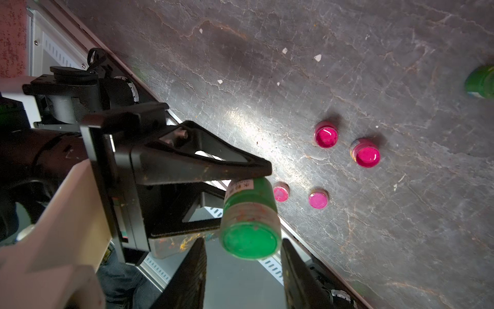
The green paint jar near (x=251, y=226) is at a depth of 8.7 centimeters.
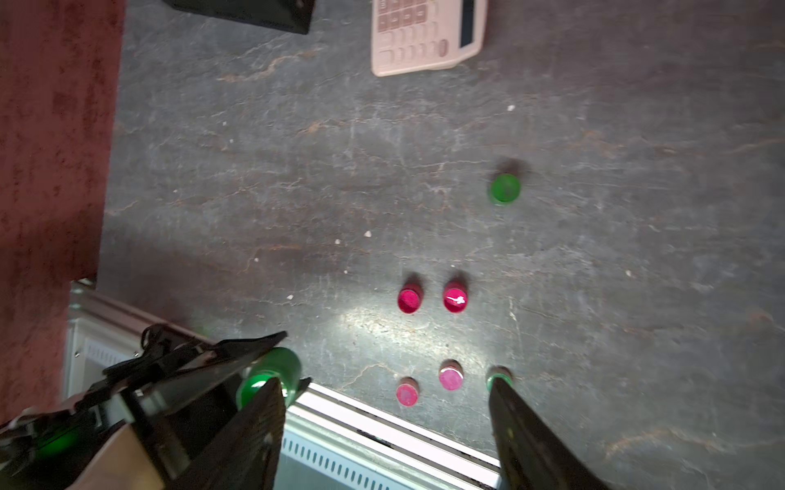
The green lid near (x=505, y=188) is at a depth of 32.1 centimeters.
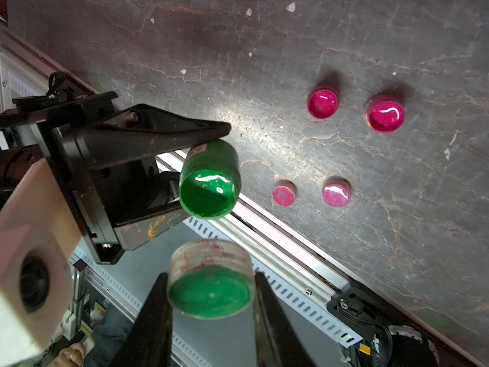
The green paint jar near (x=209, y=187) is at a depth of 11.3 centimeters.
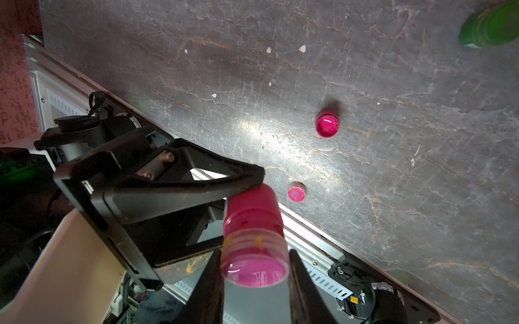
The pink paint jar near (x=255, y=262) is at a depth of 7.9 centimeters.
